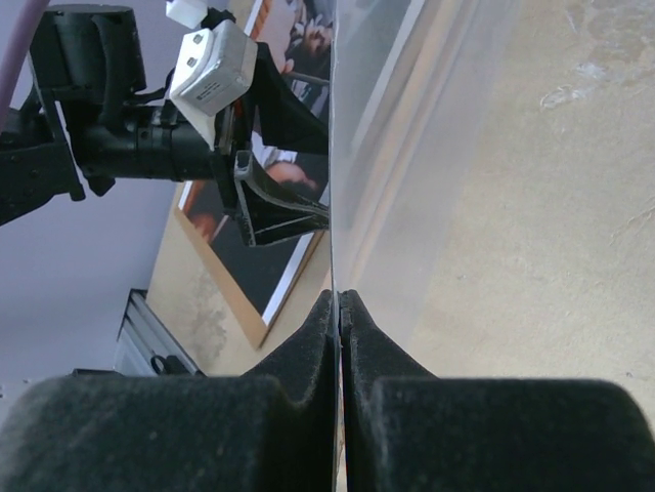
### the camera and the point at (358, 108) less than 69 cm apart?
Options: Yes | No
Yes

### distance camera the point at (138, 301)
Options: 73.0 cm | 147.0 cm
73.0 cm

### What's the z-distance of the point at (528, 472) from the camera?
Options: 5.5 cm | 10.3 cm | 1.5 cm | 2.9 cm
2.9 cm

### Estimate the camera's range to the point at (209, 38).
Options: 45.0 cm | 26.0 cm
26.0 cm

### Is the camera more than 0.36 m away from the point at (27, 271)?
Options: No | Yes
Yes

